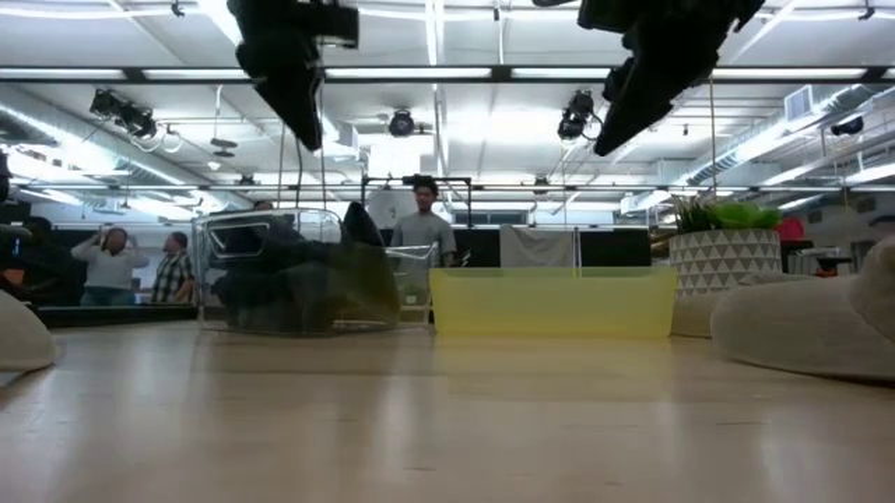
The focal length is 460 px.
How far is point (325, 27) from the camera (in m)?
0.425
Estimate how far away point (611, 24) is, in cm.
37.5
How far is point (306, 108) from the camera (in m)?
0.427
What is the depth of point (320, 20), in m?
0.423
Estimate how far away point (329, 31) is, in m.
0.427
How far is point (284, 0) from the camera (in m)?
0.416
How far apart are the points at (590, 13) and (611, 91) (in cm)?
6.4
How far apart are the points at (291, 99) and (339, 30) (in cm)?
8.0
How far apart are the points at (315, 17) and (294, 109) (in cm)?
8.6
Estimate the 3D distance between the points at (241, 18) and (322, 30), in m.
0.071
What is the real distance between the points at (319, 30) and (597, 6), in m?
0.247
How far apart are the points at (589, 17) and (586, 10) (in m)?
0.009
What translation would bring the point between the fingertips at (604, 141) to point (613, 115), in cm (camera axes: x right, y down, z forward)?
-0.2, -1.3, -2.4
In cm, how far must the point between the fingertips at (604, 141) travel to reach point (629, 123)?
2.8
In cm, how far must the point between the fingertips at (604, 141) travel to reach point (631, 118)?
3.0
